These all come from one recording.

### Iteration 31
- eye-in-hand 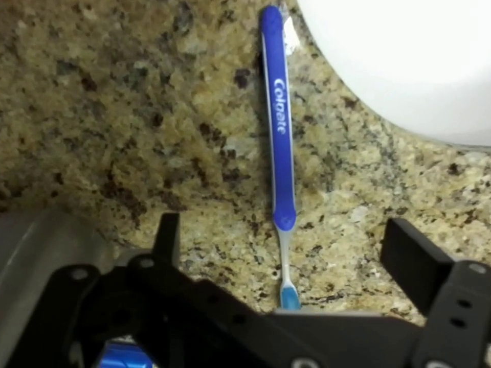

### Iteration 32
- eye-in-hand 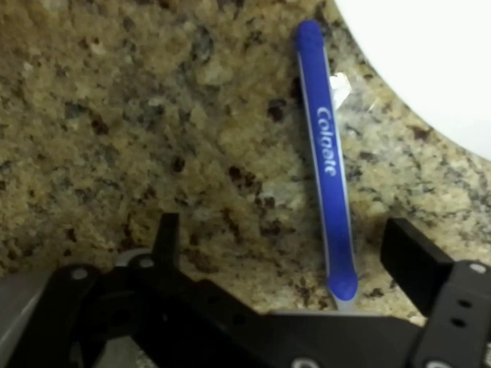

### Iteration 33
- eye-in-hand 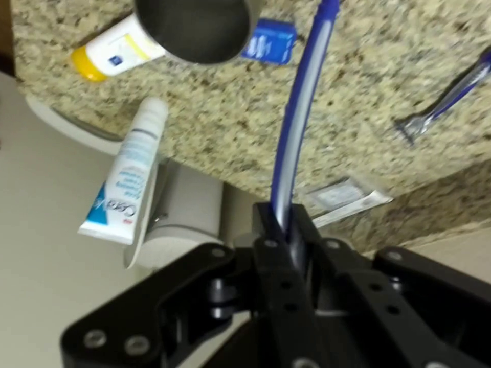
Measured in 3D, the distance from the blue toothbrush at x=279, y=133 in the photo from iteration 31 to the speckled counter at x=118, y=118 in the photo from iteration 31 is 0.079 m.
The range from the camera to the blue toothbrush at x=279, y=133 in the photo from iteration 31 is 0.179 m.
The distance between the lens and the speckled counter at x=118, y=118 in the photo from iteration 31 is 0.180 m.
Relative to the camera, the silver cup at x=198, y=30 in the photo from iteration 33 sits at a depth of 0.267 m.
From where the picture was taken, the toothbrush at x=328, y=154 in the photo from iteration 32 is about 0.139 m away.
